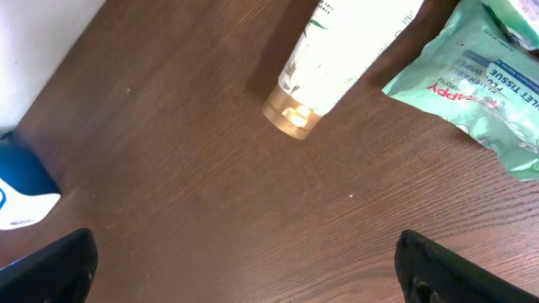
In this photo, which edge of the packet near column 468, row 82 faces toward the tube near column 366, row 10: right or left?
=> left
Which side of the packet near column 468, row 82 is the midpoint between the tube and the packet near column 468, row 82, left or right?
=> left
